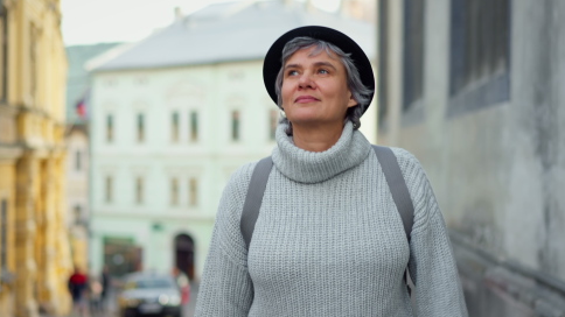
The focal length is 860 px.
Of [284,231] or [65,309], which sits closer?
[284,231]

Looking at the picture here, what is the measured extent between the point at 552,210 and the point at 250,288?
77.2 inches

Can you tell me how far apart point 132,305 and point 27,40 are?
23.0 ft

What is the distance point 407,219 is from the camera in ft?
7.98

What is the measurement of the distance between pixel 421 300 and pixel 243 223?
561 millimetres

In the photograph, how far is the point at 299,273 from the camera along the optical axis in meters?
2.40

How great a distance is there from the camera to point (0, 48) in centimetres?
1594

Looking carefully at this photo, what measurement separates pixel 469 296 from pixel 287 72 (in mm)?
3672

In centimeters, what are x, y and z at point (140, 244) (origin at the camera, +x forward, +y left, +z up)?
(4504, 743, -450)

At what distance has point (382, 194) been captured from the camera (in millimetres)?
2462

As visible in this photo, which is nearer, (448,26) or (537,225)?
(537,225)

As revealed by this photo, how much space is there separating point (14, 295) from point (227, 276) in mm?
16828

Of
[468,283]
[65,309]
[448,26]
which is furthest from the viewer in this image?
[65,309]

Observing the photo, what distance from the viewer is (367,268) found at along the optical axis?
237 centimetres

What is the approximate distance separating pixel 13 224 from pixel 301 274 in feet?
55.0

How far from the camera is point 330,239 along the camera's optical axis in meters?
2.41

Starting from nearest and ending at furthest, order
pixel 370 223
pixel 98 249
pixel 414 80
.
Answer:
pixel 370 223, pixel 414 80, pixel 98 249

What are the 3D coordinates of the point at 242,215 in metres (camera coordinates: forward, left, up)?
(2.54, 0.12, -0.17)

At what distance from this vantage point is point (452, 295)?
244 centimetres

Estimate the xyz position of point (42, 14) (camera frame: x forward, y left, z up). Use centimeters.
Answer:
(2017, 563, 338)

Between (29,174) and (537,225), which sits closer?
(537,225)

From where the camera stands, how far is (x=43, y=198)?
832 inches

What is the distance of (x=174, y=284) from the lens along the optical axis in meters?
22.1
